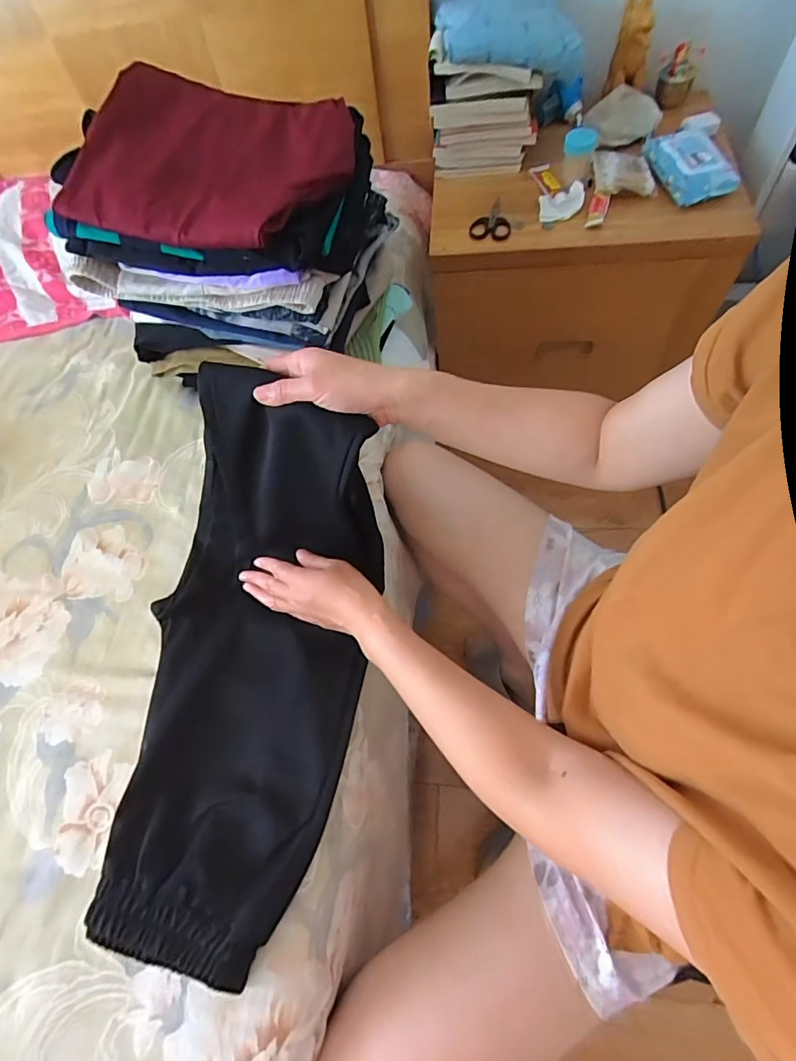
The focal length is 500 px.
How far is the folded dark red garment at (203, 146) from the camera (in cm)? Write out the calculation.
Opposite edges: (84, 136), (346, 184)
Actual size ≈ 28.3 cm
Size in the image = √((346 − 84)² + (184 − 136)²) = 266 px
Depth = focal length × actual size ÷ size in the image = 500 × 28.3 ÷ 266 = 53.2 cm
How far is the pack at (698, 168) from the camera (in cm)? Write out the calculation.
Opposite edges: (655, 179), (727, 156)
Actual size ≈ 11.7 cm
Size in the image = √((727 − 655)² + (179 − 156)²) = 76 px
Depth = focal length × actual size ÷ size in the image = 500 × 11.7 ÷ 76 = 77.0 cm
